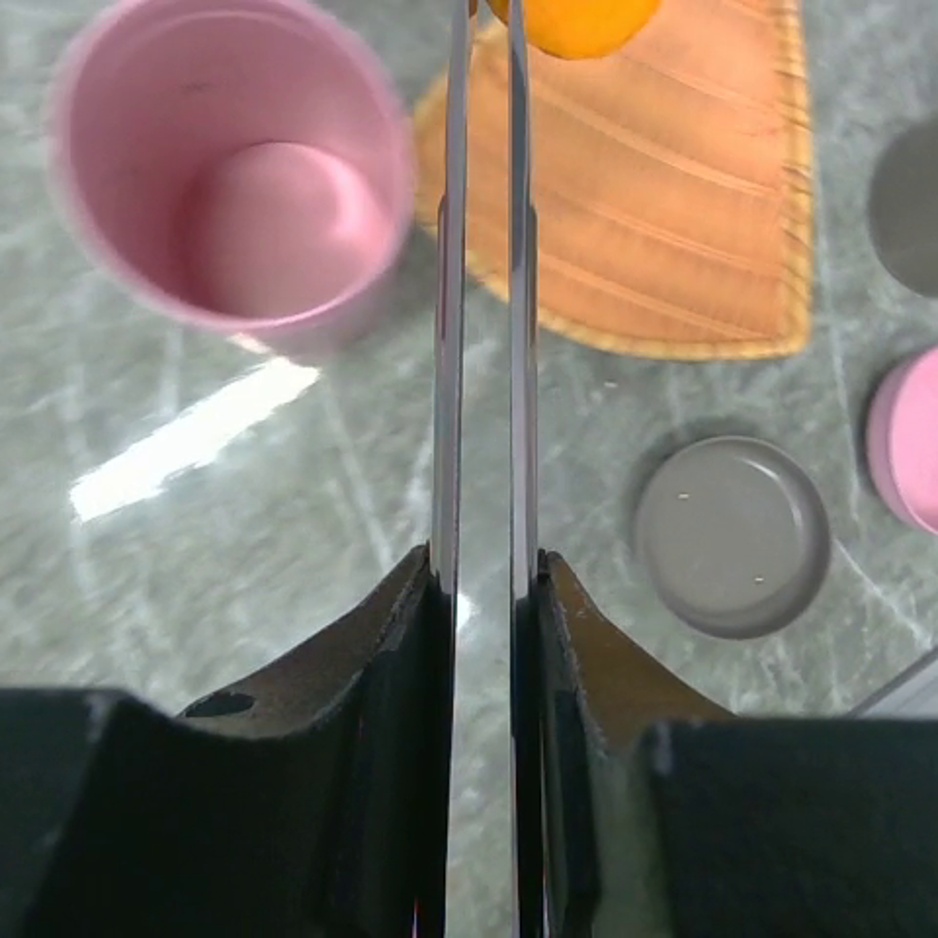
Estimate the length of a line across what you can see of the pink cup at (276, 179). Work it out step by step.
True span: about 10.5 cm
Endpoints: (55, 179), (413, 179)
Span in pixels = 413 - 55 = 358 px
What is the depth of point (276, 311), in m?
0.381
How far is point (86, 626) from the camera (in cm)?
38.1
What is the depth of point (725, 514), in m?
0.435
